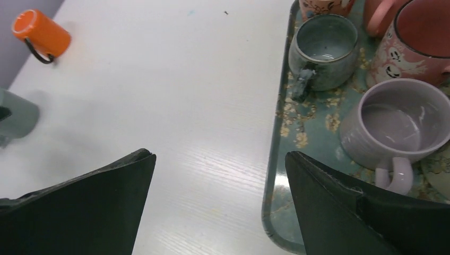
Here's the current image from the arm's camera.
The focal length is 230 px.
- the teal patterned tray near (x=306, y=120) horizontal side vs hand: right
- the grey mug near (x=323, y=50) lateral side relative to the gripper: right
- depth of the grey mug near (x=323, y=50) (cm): 34.1
